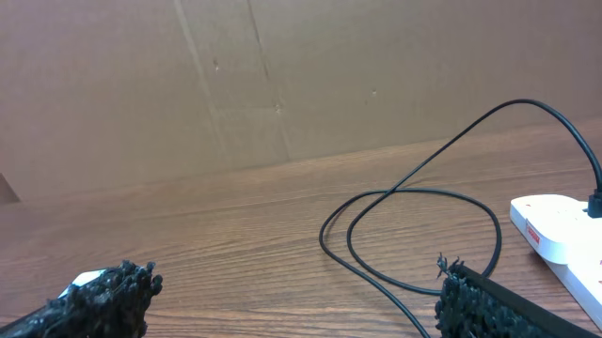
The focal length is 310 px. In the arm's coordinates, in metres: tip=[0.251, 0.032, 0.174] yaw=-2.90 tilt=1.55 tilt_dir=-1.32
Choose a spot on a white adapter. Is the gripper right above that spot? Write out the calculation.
White adapter: pixel (561, 231)
Where the gripper would land: below the picture
Gap right in the picture ≈ 0.201 m
Gap up in the picture ≈ 0.144 m
Picture right, in the arm's axes = (cos(yaw), sin(yaw)) = (cos(-2.90), sin(-2.90)) = (-0.971, -0.239)
Picture up, in the arm's axes = (-sin(yaw), cos(yaw)) = (0.239, -0.971)
Move = gap right × picture right + gap up × picture up = 0.201 × (-0.971, -0.239) + 0.144 × (0.239, -0.971) = (-0.161, -0.188) m
Target = tip + move = (0.251, 0.032) + (-0.161, -0.188) = (0.090, -0.156) m
Distance to move = √((-0.161)² + (-0.188)²) = 0.248 m
Lined up (within 0.02 m)? 0.248 ≥ 0.02, so no
